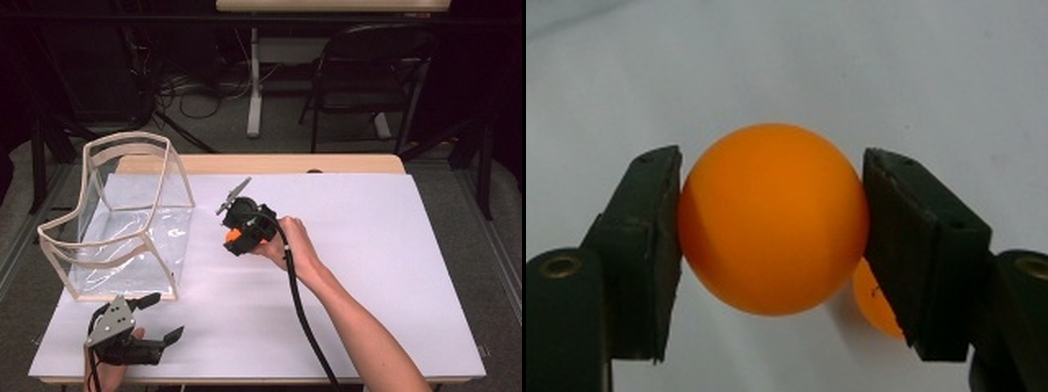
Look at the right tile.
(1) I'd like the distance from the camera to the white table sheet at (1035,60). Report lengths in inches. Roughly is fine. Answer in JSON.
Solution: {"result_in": 9}
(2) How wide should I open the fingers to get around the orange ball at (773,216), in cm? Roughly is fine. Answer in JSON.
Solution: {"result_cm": 3}
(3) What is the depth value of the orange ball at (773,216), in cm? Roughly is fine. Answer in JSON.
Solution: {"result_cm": 8}
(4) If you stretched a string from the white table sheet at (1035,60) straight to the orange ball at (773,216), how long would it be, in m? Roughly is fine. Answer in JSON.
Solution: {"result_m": 0.21}
